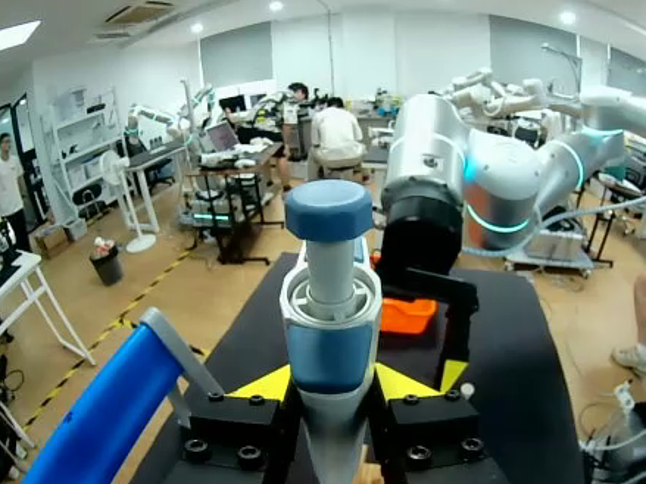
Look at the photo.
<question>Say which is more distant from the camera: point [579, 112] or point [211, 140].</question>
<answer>point [211, 140]</answer>
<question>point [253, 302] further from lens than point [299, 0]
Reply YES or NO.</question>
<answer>NO</answer>
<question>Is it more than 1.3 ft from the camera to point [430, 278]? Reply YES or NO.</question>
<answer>NO</answer>
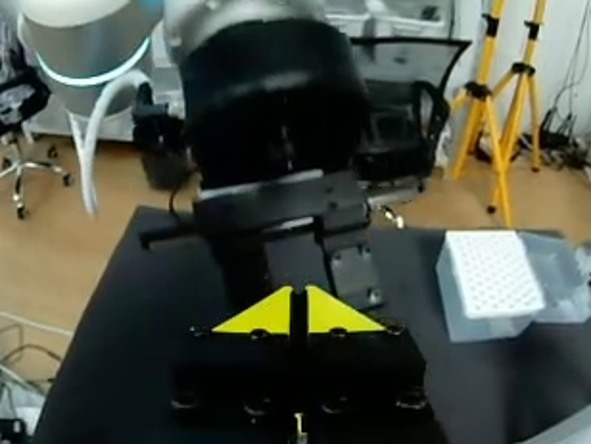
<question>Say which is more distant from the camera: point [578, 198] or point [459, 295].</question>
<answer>point [578, 198]</answer>
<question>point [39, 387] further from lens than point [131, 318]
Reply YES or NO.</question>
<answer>YES</answer>
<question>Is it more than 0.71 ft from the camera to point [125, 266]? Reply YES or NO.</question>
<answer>YES</answer>
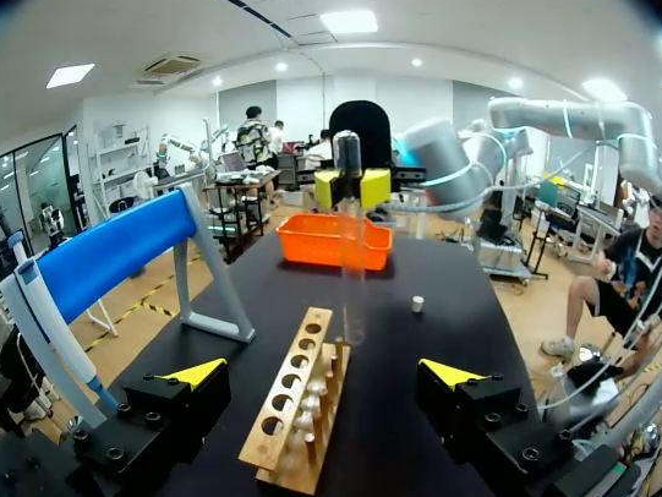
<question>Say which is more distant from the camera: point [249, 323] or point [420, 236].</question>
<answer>point [420, 236]</answer>
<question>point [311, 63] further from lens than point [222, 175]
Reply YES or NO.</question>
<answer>YES</answer>
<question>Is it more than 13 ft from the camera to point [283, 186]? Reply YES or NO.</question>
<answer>YES</answer>
